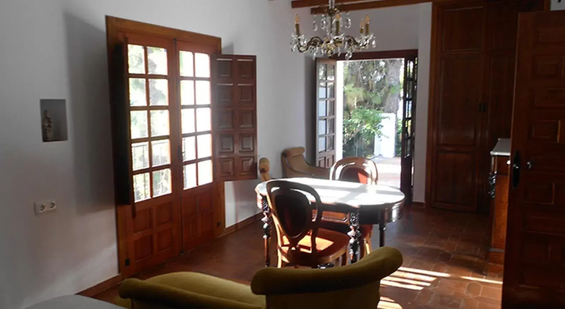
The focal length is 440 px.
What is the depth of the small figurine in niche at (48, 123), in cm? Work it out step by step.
Endpoints: (46, 109), (48, 141)
Actual size ≈ 23.3 cm
Apparent size = √((48 - 46)² + (141 - 109)²) = 32 px
Distance from the camera = focal length · actual size / apparent size = 440 · 23.3 / 32 = 320.4 cm
